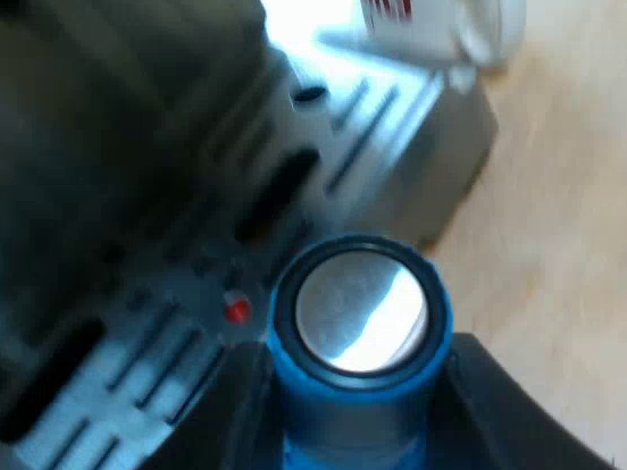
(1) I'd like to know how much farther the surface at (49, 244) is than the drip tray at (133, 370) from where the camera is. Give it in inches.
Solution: 1.6
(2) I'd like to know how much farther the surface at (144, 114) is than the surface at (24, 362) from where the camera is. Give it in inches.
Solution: 1.9
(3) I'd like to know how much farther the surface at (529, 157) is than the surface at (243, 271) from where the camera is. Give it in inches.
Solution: 2.8
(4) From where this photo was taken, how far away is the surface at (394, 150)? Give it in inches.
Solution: 11.6
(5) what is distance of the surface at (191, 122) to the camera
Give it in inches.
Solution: 13.3
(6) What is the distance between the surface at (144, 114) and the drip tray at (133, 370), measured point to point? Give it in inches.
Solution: 4.9
